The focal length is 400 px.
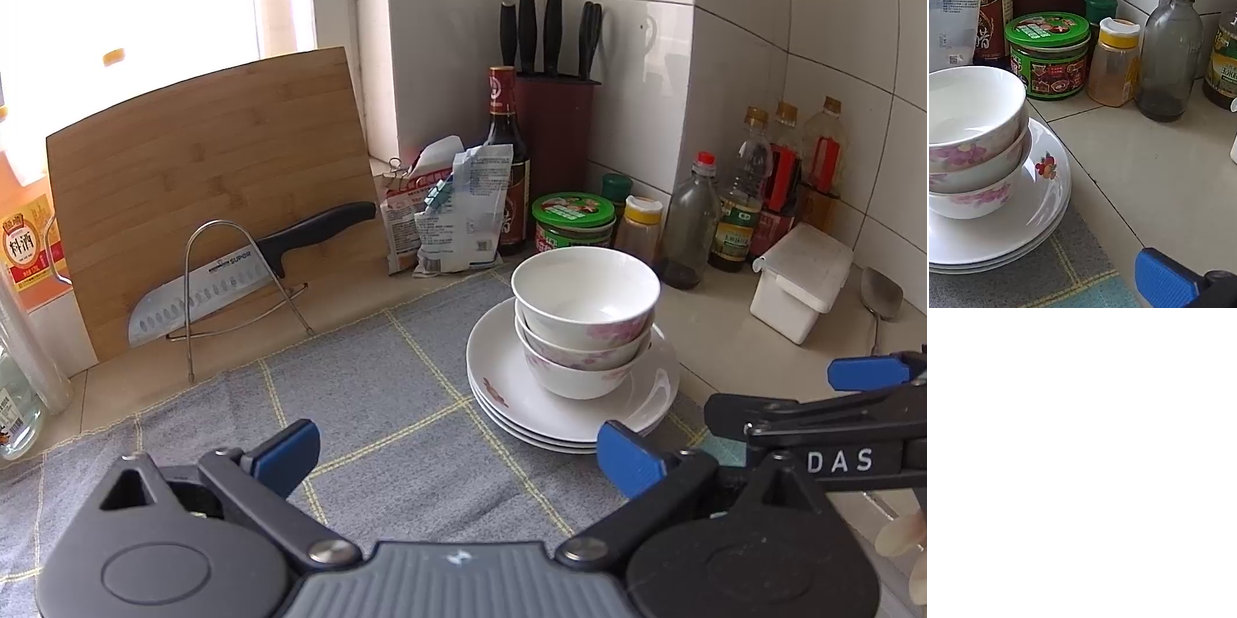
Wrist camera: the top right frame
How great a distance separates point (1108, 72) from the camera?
0.46 m

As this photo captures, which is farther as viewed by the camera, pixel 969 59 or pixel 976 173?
pixel 969 59

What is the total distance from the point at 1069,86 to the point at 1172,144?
0.14 meters

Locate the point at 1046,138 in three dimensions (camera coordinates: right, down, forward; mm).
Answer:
(-32, -14, 354)

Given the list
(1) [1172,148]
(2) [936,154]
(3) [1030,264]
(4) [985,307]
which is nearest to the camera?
(2) [936,154]

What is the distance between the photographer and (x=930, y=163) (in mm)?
237

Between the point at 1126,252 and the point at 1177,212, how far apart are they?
7.2 cm

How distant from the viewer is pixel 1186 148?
43.5 cm

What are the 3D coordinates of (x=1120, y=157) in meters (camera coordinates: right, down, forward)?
(0.039, 0.004, 0.412)

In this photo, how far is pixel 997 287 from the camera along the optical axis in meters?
0.29

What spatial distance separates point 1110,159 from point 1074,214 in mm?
86

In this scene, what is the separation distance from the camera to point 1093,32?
18.58 inches

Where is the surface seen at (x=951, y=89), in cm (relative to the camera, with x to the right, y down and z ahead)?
(-10.7, -5.4, 30.7)

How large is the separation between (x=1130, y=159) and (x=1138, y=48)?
13.2 centimetres

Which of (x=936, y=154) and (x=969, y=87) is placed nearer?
(x=936, y=154)

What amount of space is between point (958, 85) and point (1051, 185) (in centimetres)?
11.3

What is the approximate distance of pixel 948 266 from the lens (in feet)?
0.82

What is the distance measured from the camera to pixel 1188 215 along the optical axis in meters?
0.36

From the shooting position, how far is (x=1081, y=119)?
0.46 m

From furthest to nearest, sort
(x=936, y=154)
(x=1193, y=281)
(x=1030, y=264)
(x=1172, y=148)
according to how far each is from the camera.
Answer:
1. (x=1172, y=148)
2. (x=1030, y=264)
3. (x=936, y=154)
4. (x=1193, y=281)

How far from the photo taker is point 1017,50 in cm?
44.7

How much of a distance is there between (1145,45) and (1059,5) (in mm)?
151
